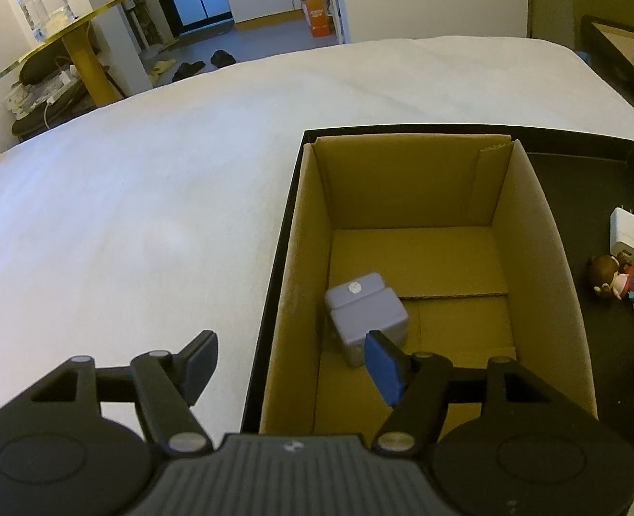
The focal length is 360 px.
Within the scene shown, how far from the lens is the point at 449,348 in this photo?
229 mm

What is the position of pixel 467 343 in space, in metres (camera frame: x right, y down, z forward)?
(0.106, 0.060, 0.228)

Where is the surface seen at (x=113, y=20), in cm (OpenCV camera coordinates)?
(-99.7, -119.5, 126.5)

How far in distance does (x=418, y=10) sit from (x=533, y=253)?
1550 millimetres

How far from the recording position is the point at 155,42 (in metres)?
2.55

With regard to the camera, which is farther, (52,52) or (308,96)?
(52,52)

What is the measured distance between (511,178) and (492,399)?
0.20 metres

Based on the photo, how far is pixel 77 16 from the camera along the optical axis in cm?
107.8

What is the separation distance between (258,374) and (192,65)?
220.0cm

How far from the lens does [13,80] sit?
1.07 m

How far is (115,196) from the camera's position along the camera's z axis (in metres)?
0.43

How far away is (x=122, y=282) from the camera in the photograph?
32.7 cm

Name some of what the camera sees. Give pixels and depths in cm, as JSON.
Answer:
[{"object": "white bed sheet", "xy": [129, 201], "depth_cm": 41.0}, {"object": "open brown cardboard box", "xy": [536, 240], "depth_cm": 18.8}]

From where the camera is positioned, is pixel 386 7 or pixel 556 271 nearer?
pixel 556 271

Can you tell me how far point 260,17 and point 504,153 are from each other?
8.977ft

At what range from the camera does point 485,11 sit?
47.56 inches

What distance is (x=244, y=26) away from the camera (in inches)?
89.95

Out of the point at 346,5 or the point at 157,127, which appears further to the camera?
the point at 346,5
